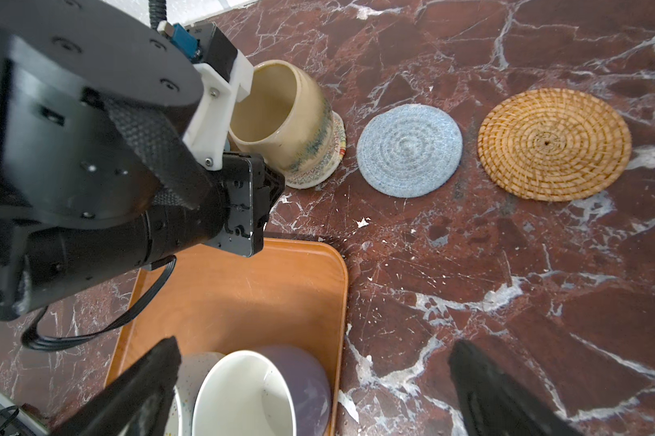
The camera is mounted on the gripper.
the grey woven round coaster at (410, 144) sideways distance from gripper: right 11.2 cm
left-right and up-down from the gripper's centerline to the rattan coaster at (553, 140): right 22.0 cm, then up 1.9 cm
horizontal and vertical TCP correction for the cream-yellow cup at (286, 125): left 1.7 cm, then up 3.1 cm
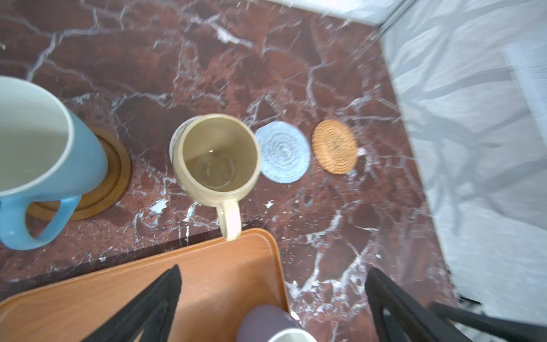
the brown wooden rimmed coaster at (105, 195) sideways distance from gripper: left 20.0 cm
